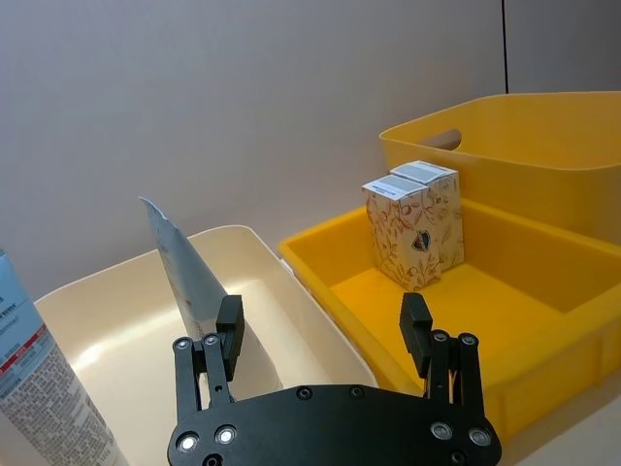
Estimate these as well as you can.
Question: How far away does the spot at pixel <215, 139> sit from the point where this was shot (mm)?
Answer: 440mm, roughly.

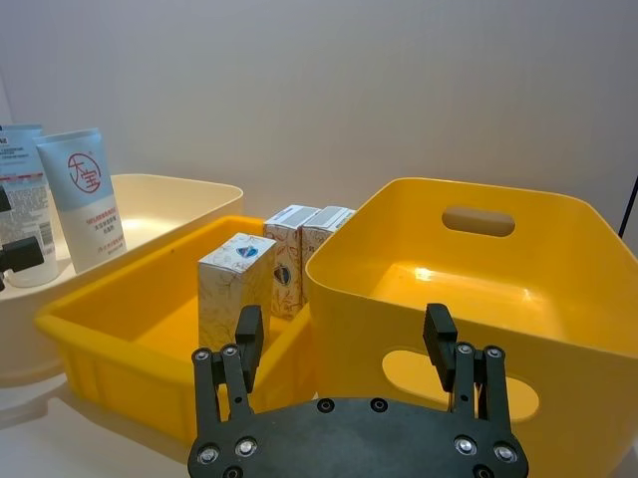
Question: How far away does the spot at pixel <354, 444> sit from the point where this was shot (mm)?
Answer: 106mm, roughly.

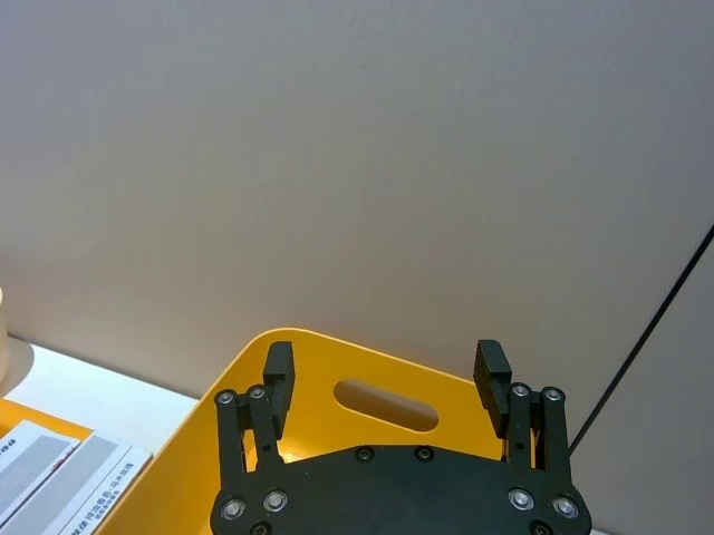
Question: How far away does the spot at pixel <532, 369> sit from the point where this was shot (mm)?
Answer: 302mm, roughly.

